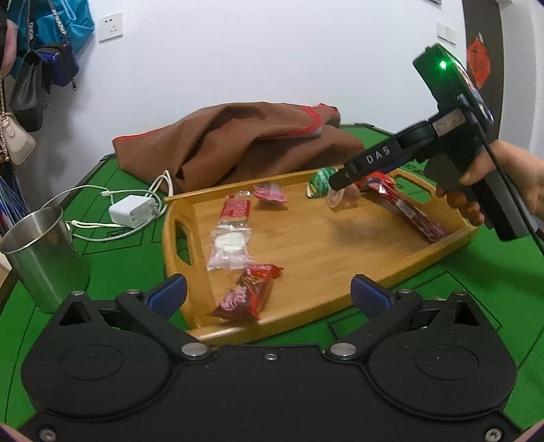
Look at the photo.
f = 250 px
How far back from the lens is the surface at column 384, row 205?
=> 34.4cm.
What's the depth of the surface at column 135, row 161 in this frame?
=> 52.8cm.
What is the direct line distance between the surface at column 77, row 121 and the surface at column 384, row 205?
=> 93.7cm.
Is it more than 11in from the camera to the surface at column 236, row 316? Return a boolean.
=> False
